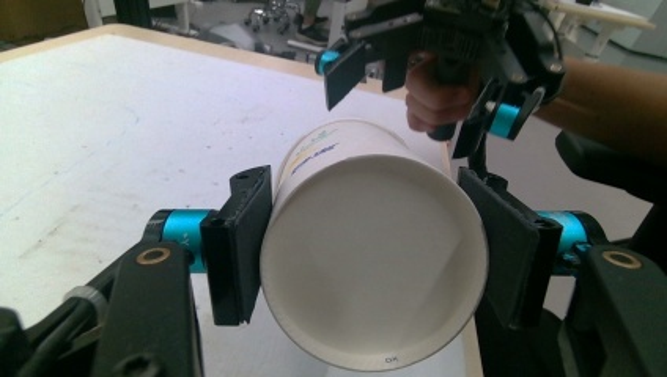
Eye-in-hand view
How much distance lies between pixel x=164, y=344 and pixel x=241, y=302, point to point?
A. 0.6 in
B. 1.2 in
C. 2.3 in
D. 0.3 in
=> B.
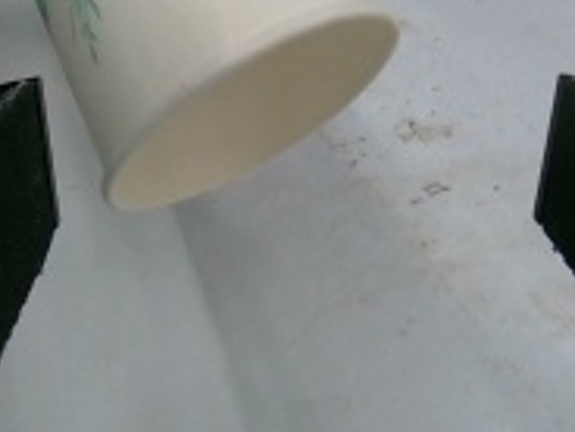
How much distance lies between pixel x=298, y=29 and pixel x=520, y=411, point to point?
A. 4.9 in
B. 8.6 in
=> A.
